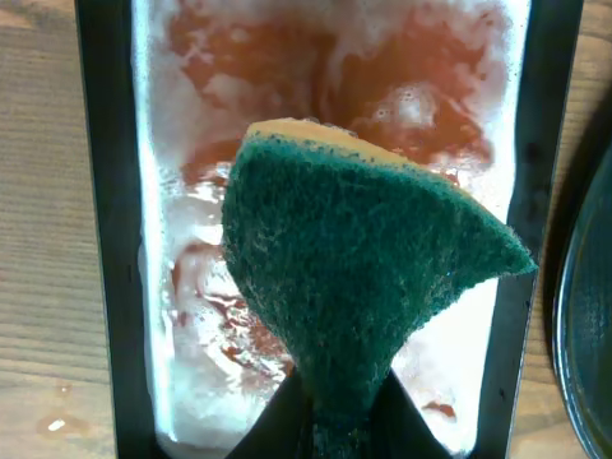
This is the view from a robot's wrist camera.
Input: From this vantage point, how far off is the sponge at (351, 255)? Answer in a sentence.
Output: The sponge at (351, 255) sits about 0.071m away.
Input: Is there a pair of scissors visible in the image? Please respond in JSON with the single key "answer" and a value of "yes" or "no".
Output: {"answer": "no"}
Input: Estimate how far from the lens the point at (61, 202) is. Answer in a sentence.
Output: That's 0.212m.
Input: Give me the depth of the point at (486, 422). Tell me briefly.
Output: 0.214m.
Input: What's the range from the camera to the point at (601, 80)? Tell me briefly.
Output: Roughly 0.193m.
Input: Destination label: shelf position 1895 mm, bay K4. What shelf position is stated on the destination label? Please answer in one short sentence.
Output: The stated shelf position is 1895 mm.
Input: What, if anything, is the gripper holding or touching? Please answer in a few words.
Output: A green and yellow sponge.
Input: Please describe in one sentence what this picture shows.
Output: A gripper holds a green and yellow sponge over a white, dark-rimmed rectangular dish smeared with a reddish-brown substance, on a wooden surface with part of a dark round object at the right.
